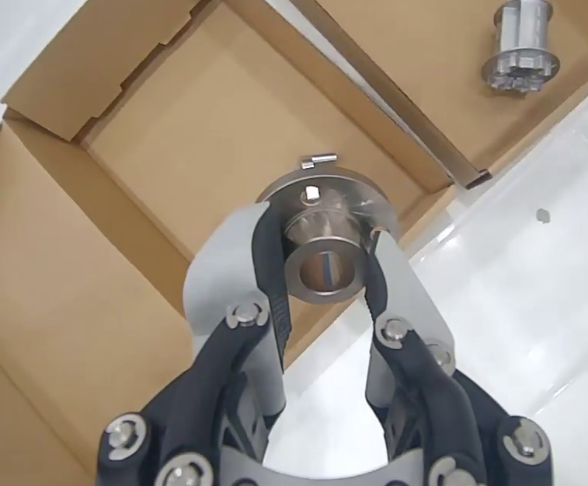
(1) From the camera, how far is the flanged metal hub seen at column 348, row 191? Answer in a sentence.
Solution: From the viewpoint of this photo, the flanged metal hub seen at column 348, row 191 is 13.7 centimeters away.
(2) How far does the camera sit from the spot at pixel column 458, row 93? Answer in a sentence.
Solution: From the viewpoint of this photo, the spot at pixel column 458, row 93 is 32.2 centimeters away.
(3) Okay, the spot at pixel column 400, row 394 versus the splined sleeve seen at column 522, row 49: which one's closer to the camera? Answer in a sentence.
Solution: In this photo, of the spot at pixel column 400, row 394 and the splined sleeve seen at column 522, row 49, the one closer to the camera is the spot at pixel column 400, row 394.
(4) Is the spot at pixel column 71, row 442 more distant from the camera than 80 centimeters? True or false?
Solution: false
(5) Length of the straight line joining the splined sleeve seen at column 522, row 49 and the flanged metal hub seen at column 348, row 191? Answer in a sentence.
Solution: The actual distance between the splined sleeve seen at column 522, row 49 and the flanged metal hub seen at column 348, row 191 is close to 23.7 centimeters.
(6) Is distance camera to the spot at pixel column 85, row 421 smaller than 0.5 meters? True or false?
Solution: true
